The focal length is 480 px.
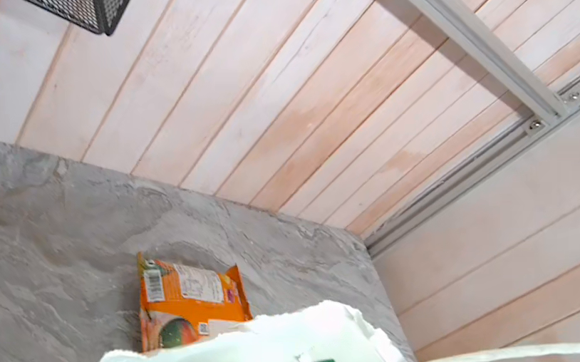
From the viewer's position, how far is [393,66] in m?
0.657

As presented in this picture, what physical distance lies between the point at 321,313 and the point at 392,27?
431 millimetres

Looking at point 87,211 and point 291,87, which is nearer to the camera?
point 87,211

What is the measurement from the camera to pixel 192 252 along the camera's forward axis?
60.1cm

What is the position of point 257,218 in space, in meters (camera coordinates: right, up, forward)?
(-0.056, -0.058, 0.752)

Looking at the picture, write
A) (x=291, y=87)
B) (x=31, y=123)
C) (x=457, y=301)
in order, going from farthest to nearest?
(x=457, y=301)
(x=291, y=87)
(x=31, y=123)

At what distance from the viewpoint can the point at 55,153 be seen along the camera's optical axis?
53.8 centimetres

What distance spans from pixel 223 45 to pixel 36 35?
7.47 inches

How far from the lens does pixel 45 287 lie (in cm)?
43.1

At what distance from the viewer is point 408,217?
93.2cm

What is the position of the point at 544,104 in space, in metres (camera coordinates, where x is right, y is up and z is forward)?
(0.368, 0.100, 0.781)

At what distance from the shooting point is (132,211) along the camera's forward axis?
1.868ft

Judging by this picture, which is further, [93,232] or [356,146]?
[356,146]

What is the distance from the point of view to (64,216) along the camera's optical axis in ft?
1.626

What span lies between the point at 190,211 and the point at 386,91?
30.8 centimetres

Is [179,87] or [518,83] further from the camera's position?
[518,83]

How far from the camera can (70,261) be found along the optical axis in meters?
0.467

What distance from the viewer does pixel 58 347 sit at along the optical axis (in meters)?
0.405

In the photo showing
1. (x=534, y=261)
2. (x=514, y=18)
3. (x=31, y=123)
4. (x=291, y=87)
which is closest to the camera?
(x=31, y=123)

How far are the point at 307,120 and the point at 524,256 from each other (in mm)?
427

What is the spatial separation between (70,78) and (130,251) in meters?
0.188

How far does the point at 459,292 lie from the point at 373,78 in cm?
41.4

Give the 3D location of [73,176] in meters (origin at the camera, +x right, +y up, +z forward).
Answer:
(-0.257, 0.004, 0.539)
